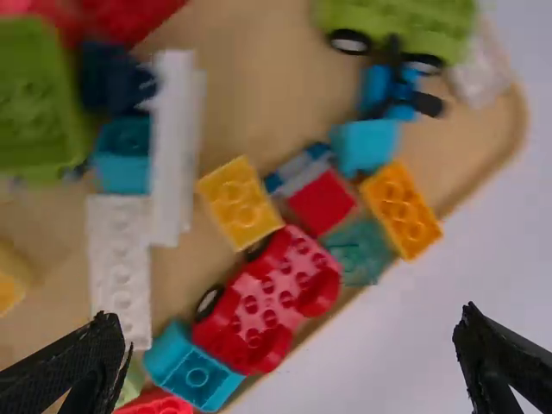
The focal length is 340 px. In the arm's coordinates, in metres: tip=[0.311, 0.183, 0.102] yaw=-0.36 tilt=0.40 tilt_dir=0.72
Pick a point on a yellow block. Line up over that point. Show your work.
Yellow block: at (240, 202)
Going straight down, the gripper lands at: (248, 249)
Gap right in the picture ≈ -0.005 m
Gap up in the picture ≈ 0.028 m
Picture right, in the arm's axes = (cos(yaw), sin(yaw)) = (cos(-0.36), sin(-0.36)) = (0.936, -0.352)
Picture up, in the arm's axes = (-sin(yaw), cos(yaw)) = (0.352, 0.936)
Move = gap right × picture right + gap up × picture up = -0.005 × (0.936, -0.352) + 0.028 × (0.352, 0.936) = (0.005, 0.028) m
Target = tip + move = (0.311, 0.183) + (0.005, 0.028) = (0.316, 0.211) m
Length of the move = √(0.005² + 0.028²) = 0.028 m
Lined up before the move (within 0.02 m)? 0.028 ≥ 0.02, so no
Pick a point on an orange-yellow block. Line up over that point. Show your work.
Orange-yellow block: at (402, 210)
Going straight down, the gripper lands at: (248, 249)
Gap right in the picture ≈ 0.100 m
Gap up in the picture ≈ 0.021 m
Picture right, in the arm's axes = (cos(yaw), sin(yaw)) = (cos(-0.36), sin(-0.36)) = (0.936, -0.352)
Picture up, in the arm's axes = (-sin(yaw), cos(yaw)) = (0.352, 0.936)
Move = gap right × picture right + gap up × picture up = 0.100 × (0.936, -0.352) + 0.021 × (0.352, 0.936) = (0.101, -0.016) m
Target = tip + move = (0.311, 0.183) + (0.101, -0.016) = (0.412, 0.167) m
Length of the move = √(0.101² + (-0.016)²) = 0.102 m
Lined up before the move (within 0.02 m)? 0.102 ≥ 0.02, so no
